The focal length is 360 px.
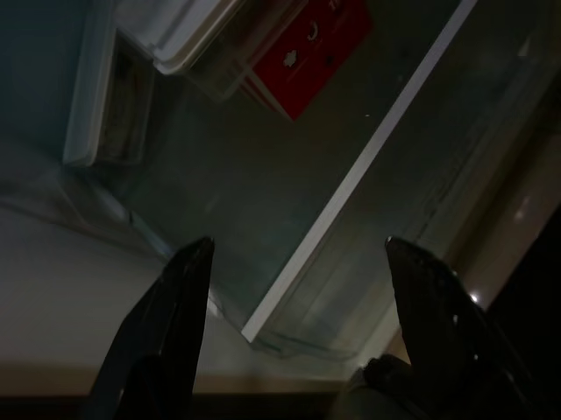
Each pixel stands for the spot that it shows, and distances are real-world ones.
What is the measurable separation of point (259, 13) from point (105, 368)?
239 mm

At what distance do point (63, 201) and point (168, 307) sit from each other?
28.9 centimetres

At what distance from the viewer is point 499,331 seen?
70 millimetres

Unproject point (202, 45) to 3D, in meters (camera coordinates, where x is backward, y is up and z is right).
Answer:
(-0.221, 0.102, -0.050)

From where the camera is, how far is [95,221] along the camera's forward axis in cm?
31.2

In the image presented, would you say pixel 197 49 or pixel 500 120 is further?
pixel 500 120

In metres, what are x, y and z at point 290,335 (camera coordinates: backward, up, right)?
(-0.325, -0.116, 0.007)

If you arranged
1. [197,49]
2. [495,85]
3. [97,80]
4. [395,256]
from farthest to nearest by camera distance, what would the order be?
[495,85]
[97,80]
[197,49]
[395,256]

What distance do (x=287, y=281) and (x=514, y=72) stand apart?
0.422 metres

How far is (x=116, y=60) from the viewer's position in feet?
1.103

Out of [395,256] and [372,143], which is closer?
[395,256]

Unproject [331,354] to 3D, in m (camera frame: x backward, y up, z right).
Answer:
(-0.375, -0.154, 0.052)

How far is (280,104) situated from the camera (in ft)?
0.966

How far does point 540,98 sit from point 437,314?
20.15 inches

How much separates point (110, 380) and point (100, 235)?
249 mm

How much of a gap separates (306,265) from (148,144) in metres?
0.261

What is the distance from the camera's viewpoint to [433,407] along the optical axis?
0.250 feet

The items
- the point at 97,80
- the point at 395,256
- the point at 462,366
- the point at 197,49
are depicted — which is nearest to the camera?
the point at 462,366

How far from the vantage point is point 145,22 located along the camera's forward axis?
0.253m

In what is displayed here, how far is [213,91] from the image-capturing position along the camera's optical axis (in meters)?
0.250

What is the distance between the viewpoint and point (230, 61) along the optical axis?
246 millimetres

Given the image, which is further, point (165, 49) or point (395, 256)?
point (165, 49)

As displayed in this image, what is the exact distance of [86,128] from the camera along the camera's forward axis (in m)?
0.342
